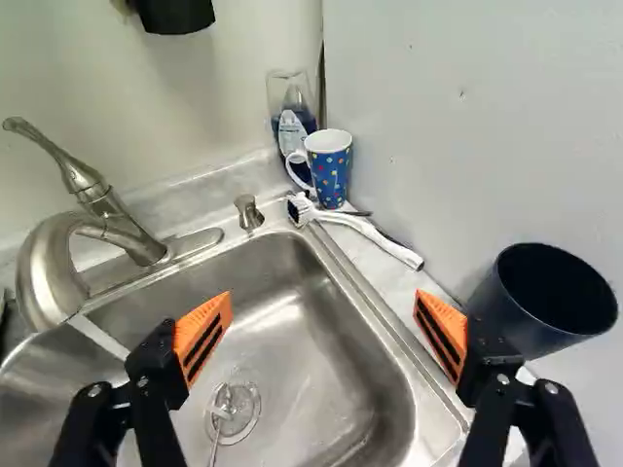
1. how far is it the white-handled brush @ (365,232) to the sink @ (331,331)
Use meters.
0.238 m.
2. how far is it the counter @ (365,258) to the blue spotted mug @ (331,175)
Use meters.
0.168 m.
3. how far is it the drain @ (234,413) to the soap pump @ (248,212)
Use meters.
0.405 m.
